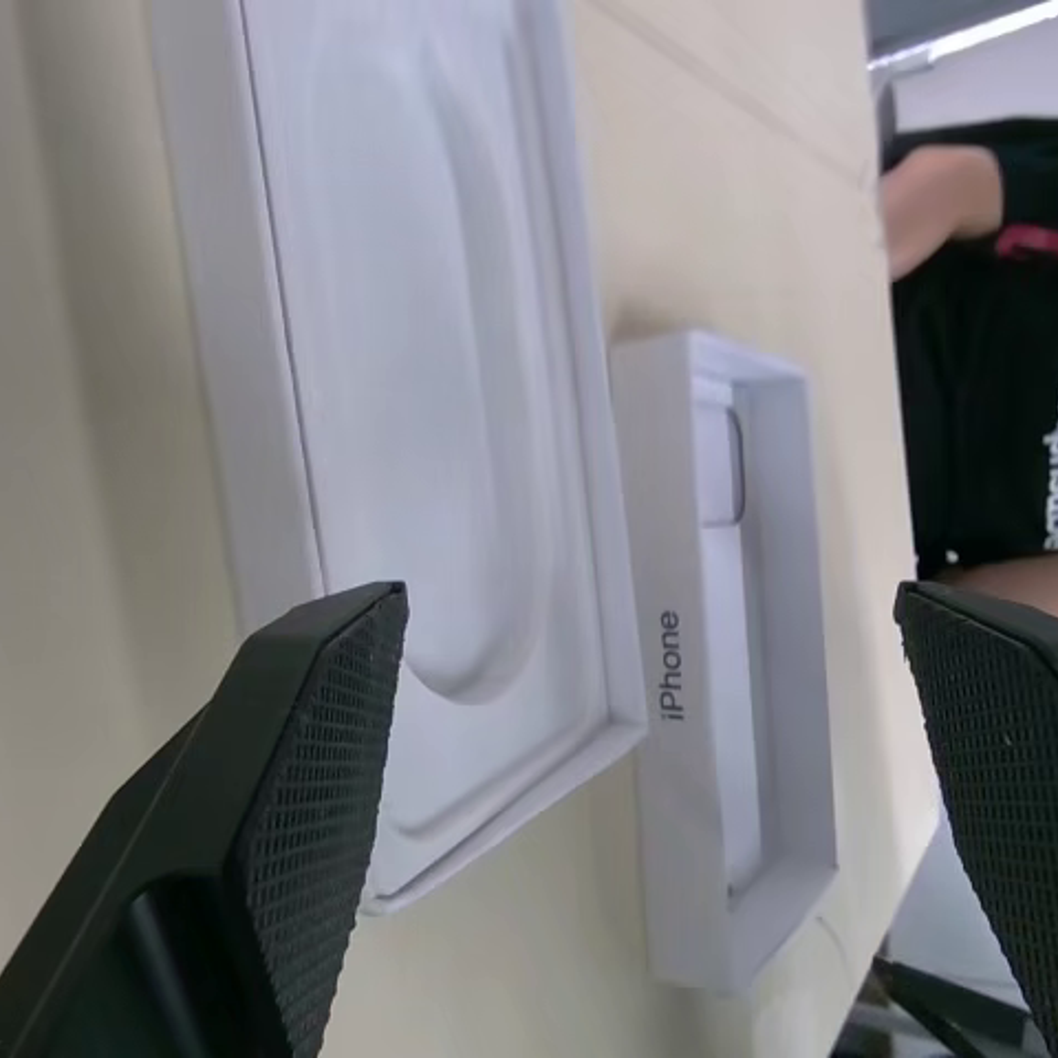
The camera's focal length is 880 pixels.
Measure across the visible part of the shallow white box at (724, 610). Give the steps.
Physical size ~ 18.4 cm
Edges: (707, 335), (748, 986)
Size in the image = sqrt((748 - 707)**2 + (986 - 335)**2) = 652 px
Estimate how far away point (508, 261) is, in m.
0.18
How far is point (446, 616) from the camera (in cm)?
16.6
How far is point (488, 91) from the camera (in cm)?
17.7
